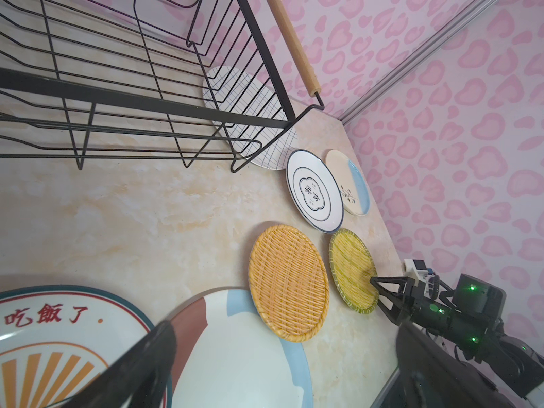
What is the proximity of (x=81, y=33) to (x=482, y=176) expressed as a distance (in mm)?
938

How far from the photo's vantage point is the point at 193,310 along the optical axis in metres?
0.286

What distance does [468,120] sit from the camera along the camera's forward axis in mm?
643

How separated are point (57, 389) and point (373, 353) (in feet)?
1.636

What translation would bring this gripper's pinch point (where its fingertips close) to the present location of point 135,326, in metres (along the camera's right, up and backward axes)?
(-0.139, -0.063, -0.140)

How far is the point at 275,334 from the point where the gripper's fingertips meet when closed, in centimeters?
28.1

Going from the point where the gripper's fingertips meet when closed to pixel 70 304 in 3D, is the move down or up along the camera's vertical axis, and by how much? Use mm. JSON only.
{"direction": "down", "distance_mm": 33}

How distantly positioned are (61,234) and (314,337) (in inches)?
14.69

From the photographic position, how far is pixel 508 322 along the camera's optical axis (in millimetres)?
592

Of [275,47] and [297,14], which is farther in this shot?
[275,47]

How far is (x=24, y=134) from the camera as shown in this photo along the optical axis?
0.259m

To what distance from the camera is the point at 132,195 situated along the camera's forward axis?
0.990 ft

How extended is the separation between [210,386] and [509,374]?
442mm

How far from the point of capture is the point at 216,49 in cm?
52.5

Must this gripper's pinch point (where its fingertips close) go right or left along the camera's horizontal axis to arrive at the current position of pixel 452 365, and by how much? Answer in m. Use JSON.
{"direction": "right", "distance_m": 0.050}

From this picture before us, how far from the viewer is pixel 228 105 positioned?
48.1cm

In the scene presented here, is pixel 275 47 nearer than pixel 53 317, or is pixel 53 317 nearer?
pixel 53 317

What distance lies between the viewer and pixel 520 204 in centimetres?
57.0

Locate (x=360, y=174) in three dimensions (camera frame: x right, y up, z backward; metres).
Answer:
(0.321, 0.099, -0.805)

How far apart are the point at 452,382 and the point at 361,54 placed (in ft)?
2.572

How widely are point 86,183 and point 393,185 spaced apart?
2.748 ft

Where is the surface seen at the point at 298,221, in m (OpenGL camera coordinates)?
(0.057, -0.035, -0.482)

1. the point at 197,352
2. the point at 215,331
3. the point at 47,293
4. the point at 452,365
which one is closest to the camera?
the point at 452,365

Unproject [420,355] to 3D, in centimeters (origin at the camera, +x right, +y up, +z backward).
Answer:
(5.1, -4.8, -7.5)

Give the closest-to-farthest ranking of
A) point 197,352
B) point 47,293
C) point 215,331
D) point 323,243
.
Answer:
1. point 47,293
2. point 197,352
3. point 215,331
4. point 323,243

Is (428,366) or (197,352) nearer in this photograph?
(428,366)

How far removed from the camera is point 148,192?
31.5 cm
